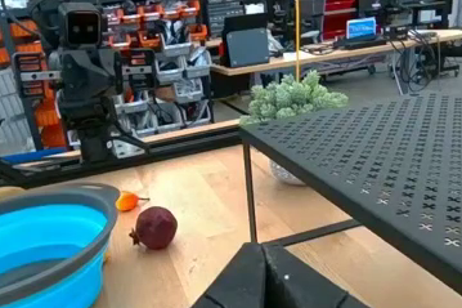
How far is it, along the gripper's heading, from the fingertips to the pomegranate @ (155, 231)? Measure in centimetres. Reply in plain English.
26.3 centimeters along the approach axis.
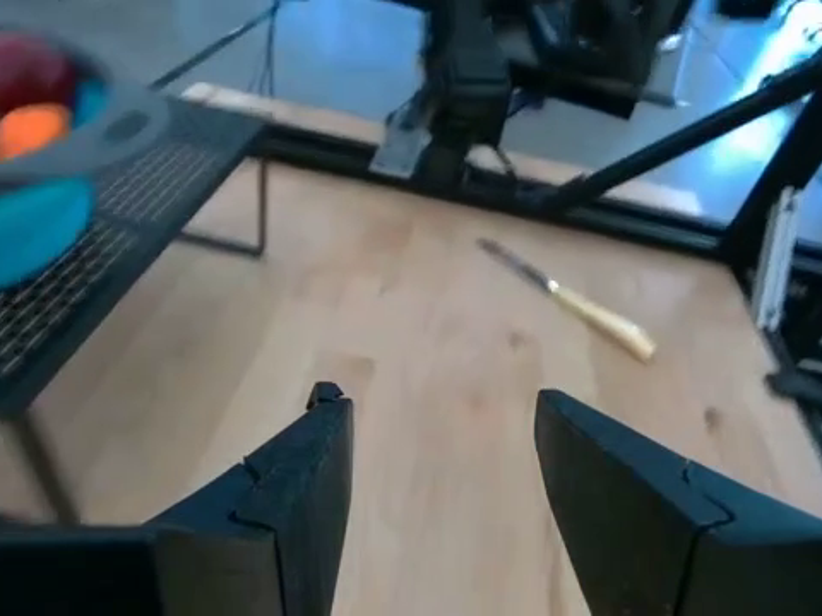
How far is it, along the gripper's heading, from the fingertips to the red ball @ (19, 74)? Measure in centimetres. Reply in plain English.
19.9 centimeters along the approach axis.
